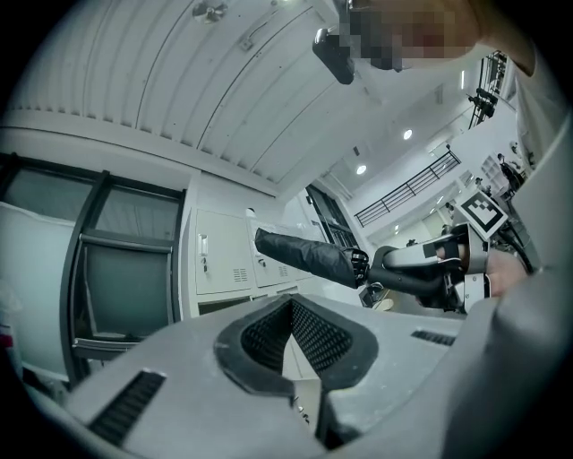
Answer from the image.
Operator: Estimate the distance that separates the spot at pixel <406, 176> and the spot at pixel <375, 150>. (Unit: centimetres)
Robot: Approximately 202.1 cm
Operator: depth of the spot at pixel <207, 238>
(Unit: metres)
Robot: Approximately 0.585 m
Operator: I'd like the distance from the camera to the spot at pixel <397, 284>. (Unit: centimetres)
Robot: Approximately 15.6 cm
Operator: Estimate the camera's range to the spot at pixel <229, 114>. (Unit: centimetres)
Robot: Approximately 102.4 cm
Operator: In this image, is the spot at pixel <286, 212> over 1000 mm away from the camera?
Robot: Yes
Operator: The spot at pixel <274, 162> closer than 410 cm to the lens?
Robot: Yes
